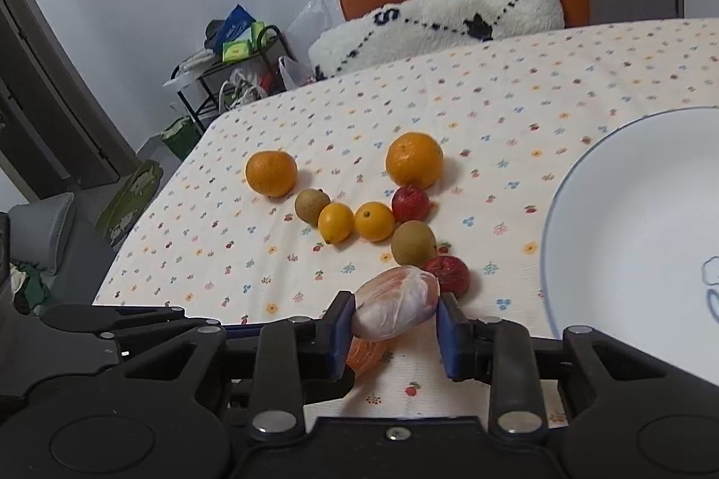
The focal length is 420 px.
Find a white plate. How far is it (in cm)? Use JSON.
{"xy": [690, 240], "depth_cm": 18.3}
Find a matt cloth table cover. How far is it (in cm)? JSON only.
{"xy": [512, 111], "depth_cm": 32.4}
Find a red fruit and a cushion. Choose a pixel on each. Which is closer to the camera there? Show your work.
Red fruit: pixel (409, 202), depth ≈ 26.1 cm
Cushion: pixel (42, 224), depth ≈ 114.4 cm
Comparison: 26.1 < 114.4
Closer: red fruit
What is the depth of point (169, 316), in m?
0.20
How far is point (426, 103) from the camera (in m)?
0.37
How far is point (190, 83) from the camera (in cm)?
193.1
